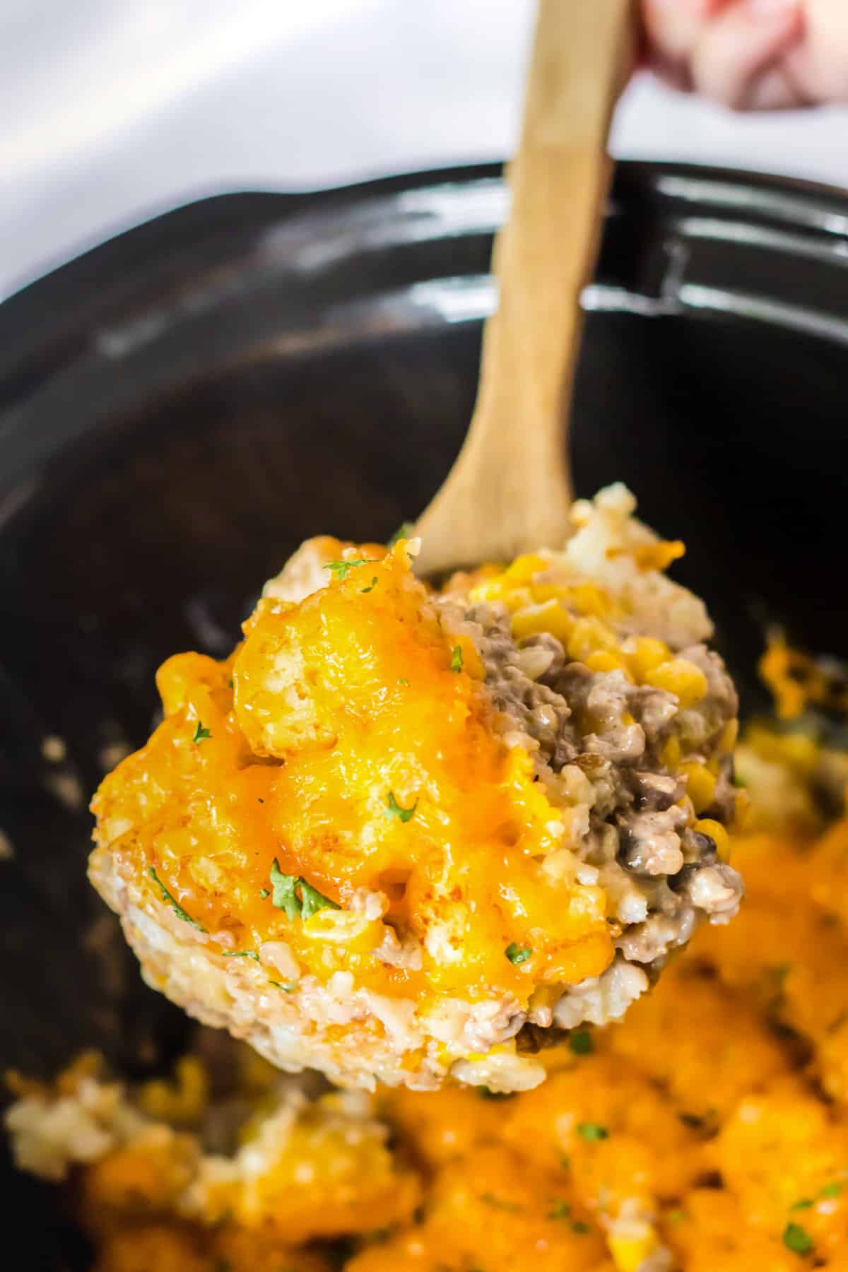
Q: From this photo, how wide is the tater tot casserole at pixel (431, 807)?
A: It's about 8.7cm across.
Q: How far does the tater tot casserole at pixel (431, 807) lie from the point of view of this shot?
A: Looks like 23.0cm.
